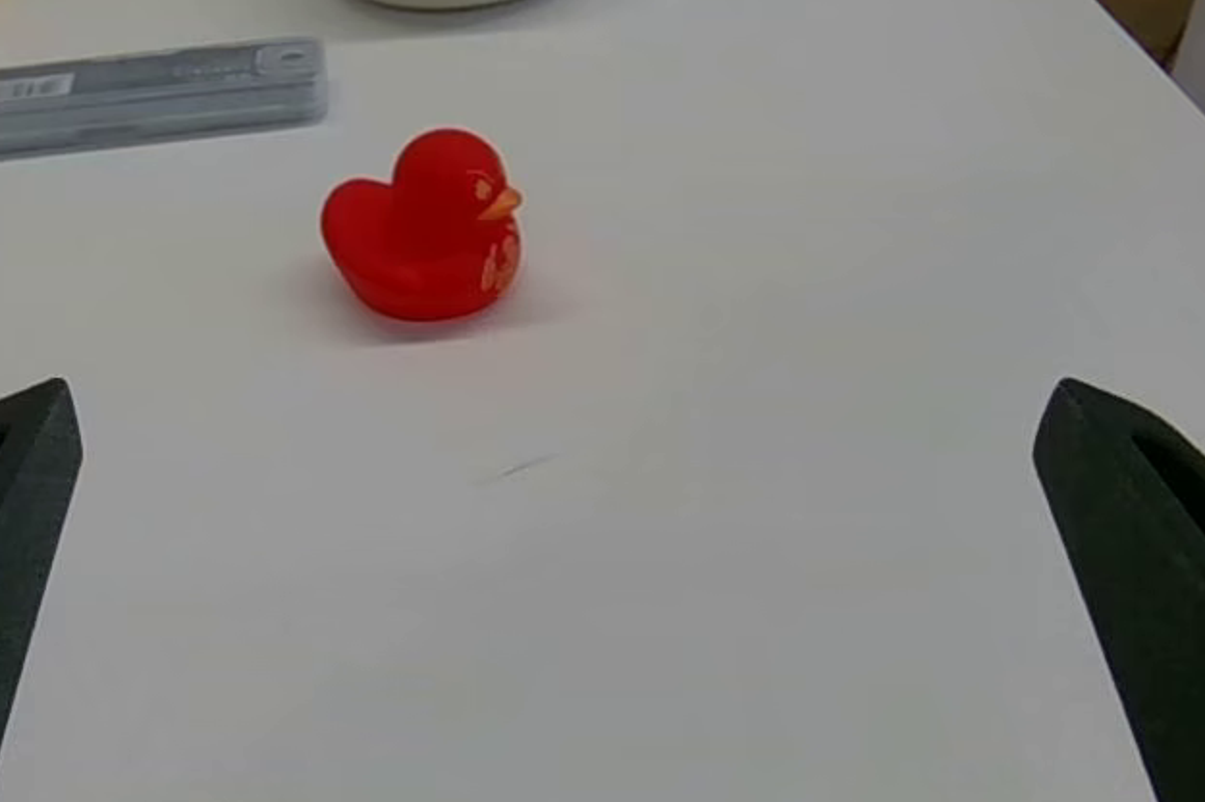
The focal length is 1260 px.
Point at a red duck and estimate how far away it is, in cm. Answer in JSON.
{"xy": [423, 230], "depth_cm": 30.2}
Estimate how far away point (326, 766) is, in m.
0.22
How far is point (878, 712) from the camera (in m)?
0.22
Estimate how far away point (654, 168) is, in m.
0.37
